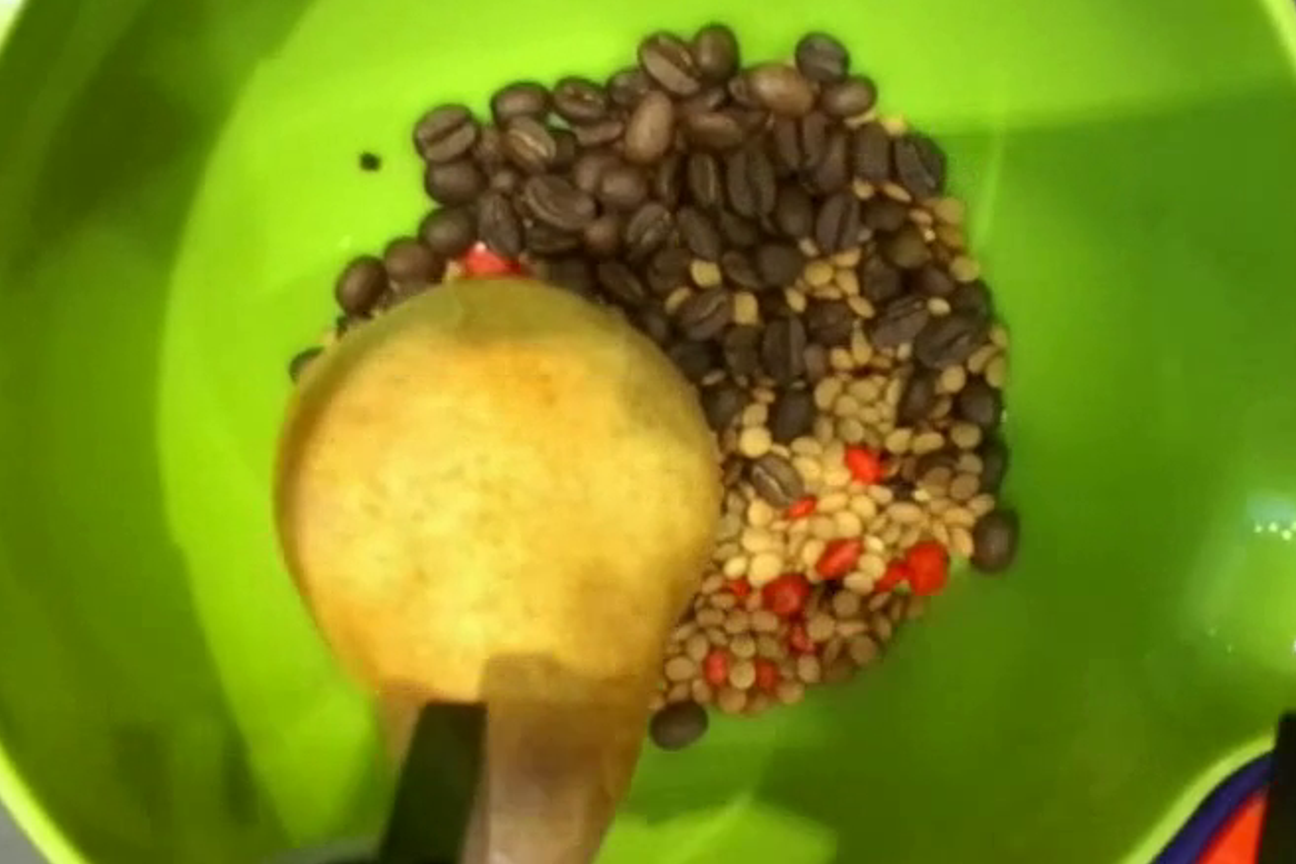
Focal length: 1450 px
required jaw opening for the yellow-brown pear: 5.9 centimeters
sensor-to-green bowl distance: 23.2 centimeters
